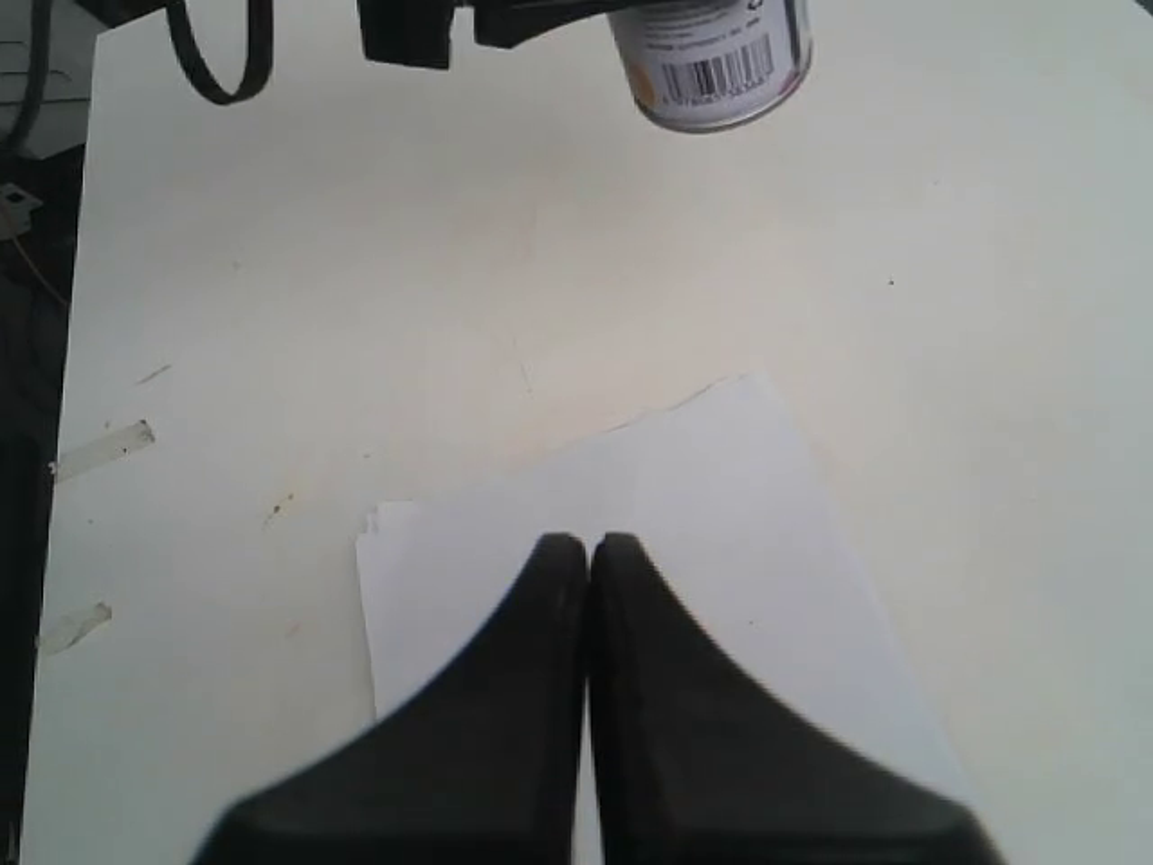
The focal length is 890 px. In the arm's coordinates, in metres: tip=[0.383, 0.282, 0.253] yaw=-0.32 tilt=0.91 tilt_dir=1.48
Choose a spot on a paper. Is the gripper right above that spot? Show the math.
Paper: pixel (710, 478)
Spot straight below the gripper: (752, 824)
Error right in the picture ≈ -0.007 m
Error up in the picture ≈ 0.147 m
Picture right, in the arm's axes = (cos(yaw), sin(yaw)) = (cos(-0.32), sin(-0.32)) = (0.949, -0.315)
Picture up, in the arm's axes = (-sin(yaw), cos(yaw)) = (0.315, 0.949)
Move = error right × picture right + error up × picture up = -0.007 × (0.949, -0.315) + 0.147 × (0.315, 0.949) = (0.040, 0.142) m
New position = tip + move = (0.383, 0.282) + (0.040, 0.142) = (0.423, 0.424) m
Length of the move = √(0.040² + 0.142²) = 0.148 m
Lined up (within 0.02 m)? 0.148 ≥ 0.02, so no
